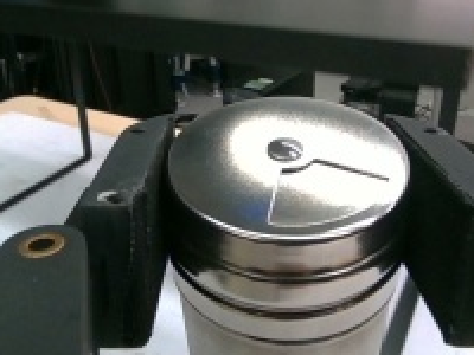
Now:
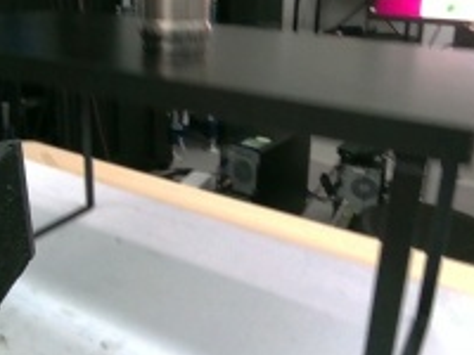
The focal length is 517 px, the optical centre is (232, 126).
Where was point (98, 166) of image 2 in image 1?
[95, 116]
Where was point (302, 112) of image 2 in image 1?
[282, 41]
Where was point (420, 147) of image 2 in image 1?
[411, 72]
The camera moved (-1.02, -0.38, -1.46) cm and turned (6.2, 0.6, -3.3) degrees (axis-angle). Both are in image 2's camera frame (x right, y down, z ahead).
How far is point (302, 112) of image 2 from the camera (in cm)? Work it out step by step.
Match in image 1: (282, 41)
Lens distortion: small
Without the rotation = (282, 41) rotated by (-6.2, -0.6, 3.3) degrees = (279, 101)
Disparity in x = 279 - 302 = -23 px
Pixels from centre = 279 - 232 = 47 px
Depth = (focal length * move right - pixels from centre * move ahead) / disparity = (517 * (-1.02) - 47 * (-1.46)) / (-23) = (-527.34 - (-68.62)) / (-23) = -458.72 / (-23) = 19.9 cm
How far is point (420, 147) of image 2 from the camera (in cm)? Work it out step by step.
Match in image 1: (411, 72)
Lens distortion: small
Without the rotation = (411, 72) rotated by (-6.2, -0.6, 3.3) degrees = (405, 138)
Disparity in x = 405 - 420 = -15 px
Pixels from centre = 405 - 232 = 173 px
Depth = (focal length * move right - pixels from centre * move ahead) / disparity = (517 * (-1.02) - 173 * (-1.46)) / (-15) = (-527.34 - (-252.58)) / (-15) = -274.76 / (-15) = 18.3 cm
